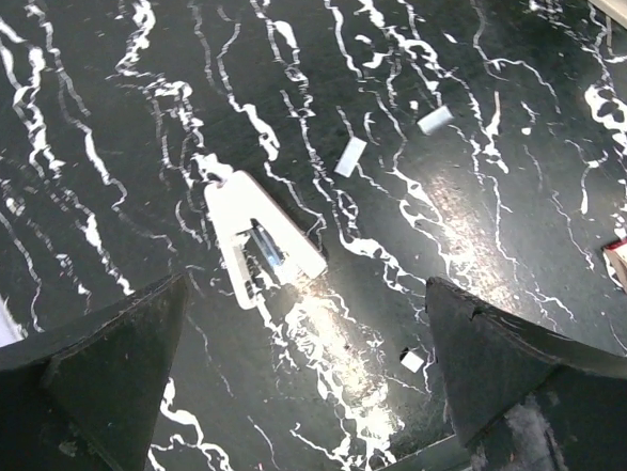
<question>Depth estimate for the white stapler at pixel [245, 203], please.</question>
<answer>That's 32.7 cm.</answer>
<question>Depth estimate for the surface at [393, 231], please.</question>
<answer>That's 34.4 cm.</answer>
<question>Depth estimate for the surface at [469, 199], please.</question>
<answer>That's 33.7 cm.</answer>
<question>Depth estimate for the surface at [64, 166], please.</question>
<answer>That's 36.7 cm.</answer>
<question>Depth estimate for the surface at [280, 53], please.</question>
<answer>That's 34.4 cm.</answer>
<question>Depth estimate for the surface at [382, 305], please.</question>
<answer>That's 34.9 cm.</answer>
